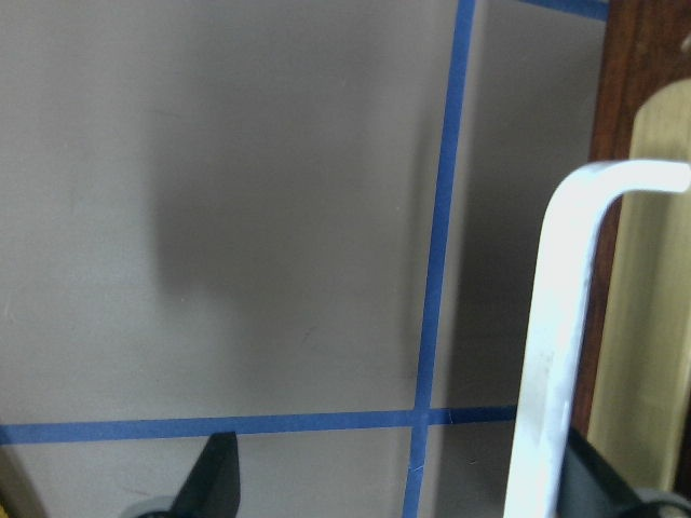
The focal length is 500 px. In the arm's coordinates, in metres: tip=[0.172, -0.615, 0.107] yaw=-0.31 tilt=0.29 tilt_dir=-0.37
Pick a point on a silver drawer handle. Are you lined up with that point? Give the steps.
Silver drawer handle: at (561, 325)
Going straight down, the gripper lands at: (313, 343)
Gap right in the image: about 0.037 m
Gap up in the image: about 0.042 m
Image right, in the arm's axes = (cos(yaw), sin(yaw)) = (cos(-0.31), sin(-0.31)) = (0.952, -0.305)
Image up, in the arm's axes = (-sin(yaw), cos(yaw)) = (0.305, 0.952)
Move = gap right * image right + gap up * image up = 0.037 * (0.952, -0.305) + 0.042 * (0.305, 0.952) = (0.048, 0.029) m
New position = tip + move = (0.172, -0.615) + (0.048, 0.029) = (0.220, -0.586) m
Length of the move = sqrt(0.048^2 + 0.029^2) = 0.056 m
Lined up (within 0.02 m)? 0.056 >= 0.02, so no
